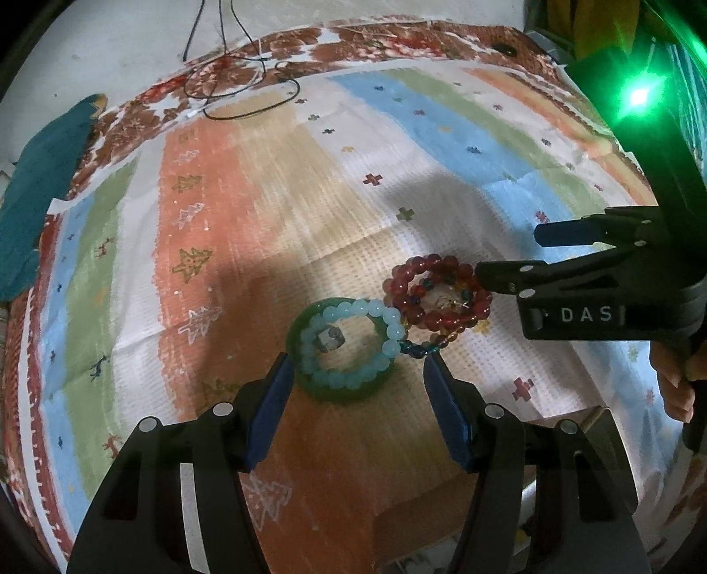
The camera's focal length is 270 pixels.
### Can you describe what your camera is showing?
Beaded bracelets and a green ring lie on a colorful striped cloth, with dark gripper fingers in front of them and another gripper marked DAS on the right.

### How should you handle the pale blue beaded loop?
Grip it gently, without pulling hard

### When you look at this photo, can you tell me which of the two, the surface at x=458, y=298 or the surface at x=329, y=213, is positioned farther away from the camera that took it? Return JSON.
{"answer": "surface at x=329, y=213"}

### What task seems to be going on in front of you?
Picking up beaded bracelets

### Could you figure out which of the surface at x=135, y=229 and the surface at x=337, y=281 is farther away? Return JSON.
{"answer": "surface at x=135, y=229"}

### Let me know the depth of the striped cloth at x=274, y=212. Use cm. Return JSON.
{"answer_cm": 23.7}

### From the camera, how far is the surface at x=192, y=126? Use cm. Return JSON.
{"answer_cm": 33.8}

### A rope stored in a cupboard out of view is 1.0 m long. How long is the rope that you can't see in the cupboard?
The rope in the cupboard is 1.0 m long.

